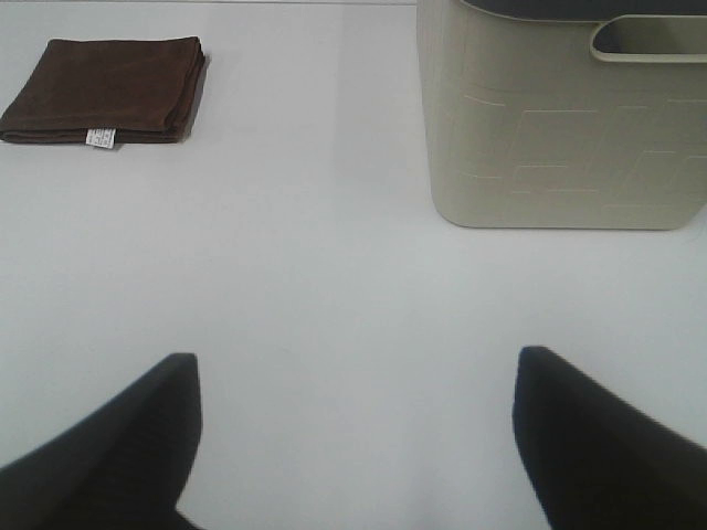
The distance from the surface at (534, 209) to the surface at (60, 32) is 0.56m.
The distance from the camera to the surface at (37, 165) comes out to 0.51m.
The surface at (306, 395) lies at roughly 0.37m from the camera.
Looking through the camera, the surface at (191, 377) is about 0.11m away.
The Euclidean distance from the surface at (191, 377) to the surface at (485, 201) measures 0.34m.
The surface at (534, 209) appears at a camera distance of 0.43m.
Looking through the camera, the surface at (485, 201) is about 0.42m away.
